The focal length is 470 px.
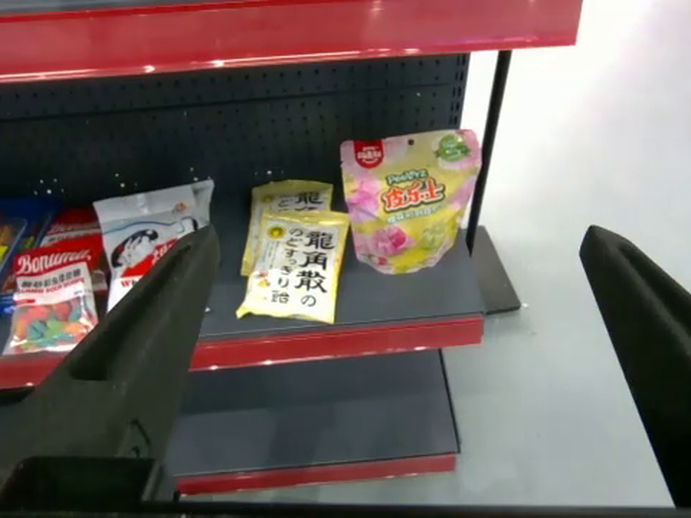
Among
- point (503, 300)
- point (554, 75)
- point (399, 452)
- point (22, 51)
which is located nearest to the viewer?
point (22, 51)

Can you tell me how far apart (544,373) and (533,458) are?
0.708 feet

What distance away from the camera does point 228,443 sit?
3.233 feet

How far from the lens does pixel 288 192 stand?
788mm

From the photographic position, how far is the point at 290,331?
0.64 meters

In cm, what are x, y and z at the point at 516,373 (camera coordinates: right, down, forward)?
(43.5, 29.2, 119.7)

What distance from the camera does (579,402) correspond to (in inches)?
45.19

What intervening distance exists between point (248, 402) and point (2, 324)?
1.628 ft

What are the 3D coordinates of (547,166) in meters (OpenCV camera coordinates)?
(0.682, -0.314, 1.578)

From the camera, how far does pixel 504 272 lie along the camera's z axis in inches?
52.81

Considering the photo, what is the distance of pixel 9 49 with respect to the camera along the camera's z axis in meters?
0.32

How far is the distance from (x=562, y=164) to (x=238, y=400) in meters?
1.27

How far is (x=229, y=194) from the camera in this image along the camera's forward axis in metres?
0.83

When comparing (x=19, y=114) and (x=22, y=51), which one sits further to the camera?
(x=19, y=114)

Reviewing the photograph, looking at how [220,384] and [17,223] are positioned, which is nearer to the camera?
[17,223]

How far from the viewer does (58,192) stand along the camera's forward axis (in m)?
0.82

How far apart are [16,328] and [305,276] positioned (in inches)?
15.86

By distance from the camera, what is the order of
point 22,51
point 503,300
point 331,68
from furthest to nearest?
point 503,300 → point 331,68 → point 22,51

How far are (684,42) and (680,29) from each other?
89 millimetres

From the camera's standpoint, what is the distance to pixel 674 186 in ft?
4.95

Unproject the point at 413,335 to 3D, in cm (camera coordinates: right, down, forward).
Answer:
(9.5, 10.7, 65.9)

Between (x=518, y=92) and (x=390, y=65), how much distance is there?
127.2 centimetres

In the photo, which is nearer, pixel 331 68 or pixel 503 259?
pixel 331 68
